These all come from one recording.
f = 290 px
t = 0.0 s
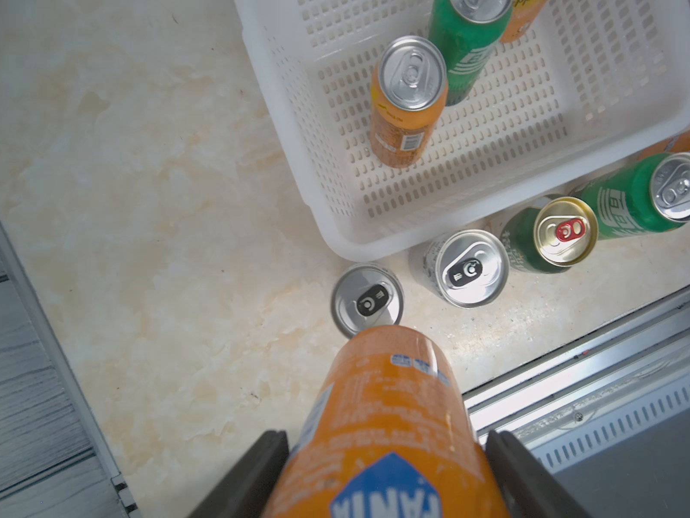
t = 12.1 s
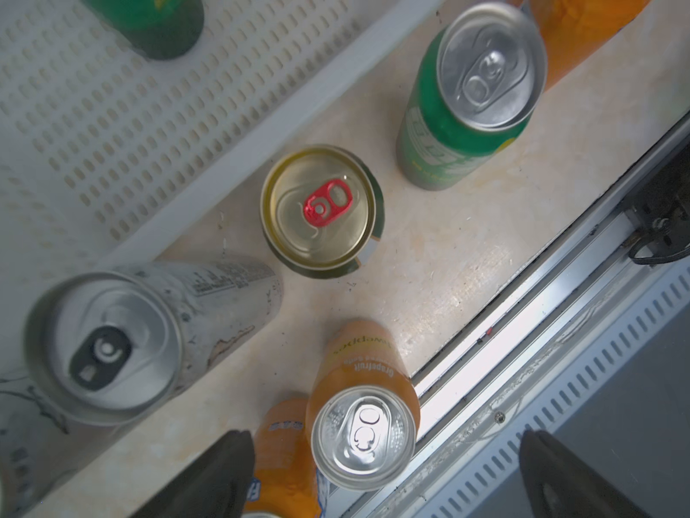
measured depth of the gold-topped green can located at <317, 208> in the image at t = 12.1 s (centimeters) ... 13.9
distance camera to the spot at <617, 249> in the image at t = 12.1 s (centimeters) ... 24.4
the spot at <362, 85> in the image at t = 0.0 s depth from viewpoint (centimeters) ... 34.5
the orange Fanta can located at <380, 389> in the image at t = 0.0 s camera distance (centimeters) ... 8.5
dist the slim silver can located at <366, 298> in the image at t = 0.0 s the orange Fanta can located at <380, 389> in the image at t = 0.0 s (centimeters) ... 12.4
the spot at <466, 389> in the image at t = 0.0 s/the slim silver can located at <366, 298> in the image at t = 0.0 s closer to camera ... slim silver can located at <366, 298> in the image at t = 0.0 s
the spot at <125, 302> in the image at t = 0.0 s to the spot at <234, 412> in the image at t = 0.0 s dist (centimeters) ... 18.1
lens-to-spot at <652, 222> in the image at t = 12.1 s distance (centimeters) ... 23.0
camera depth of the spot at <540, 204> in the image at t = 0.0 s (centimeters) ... 23.0
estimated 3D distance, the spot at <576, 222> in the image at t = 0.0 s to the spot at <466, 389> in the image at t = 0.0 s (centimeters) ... 21.9
